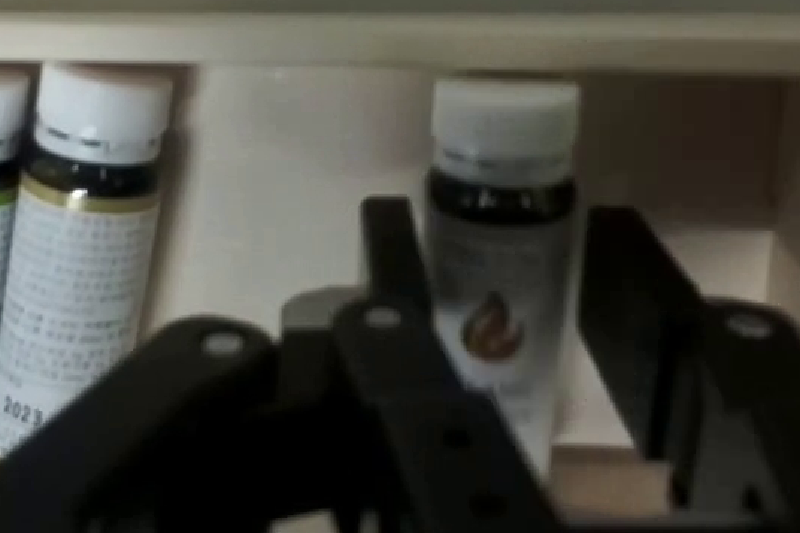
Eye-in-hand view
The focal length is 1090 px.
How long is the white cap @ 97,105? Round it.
2 centimeters
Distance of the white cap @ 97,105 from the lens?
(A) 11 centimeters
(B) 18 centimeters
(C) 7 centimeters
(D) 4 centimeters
(B) 18 centimeters
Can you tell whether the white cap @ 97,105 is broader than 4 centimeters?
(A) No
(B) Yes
(A) No
